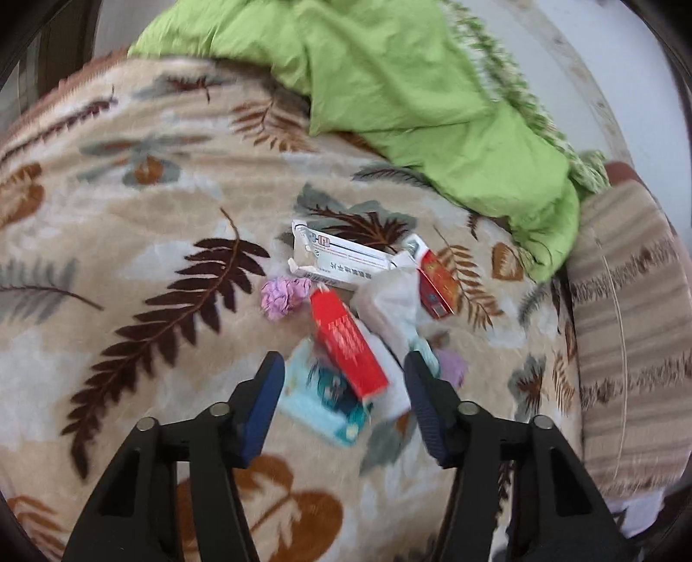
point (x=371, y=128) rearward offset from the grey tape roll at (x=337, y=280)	no grey tape roll in view
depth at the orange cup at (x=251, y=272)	not in this picture
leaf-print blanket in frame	yes
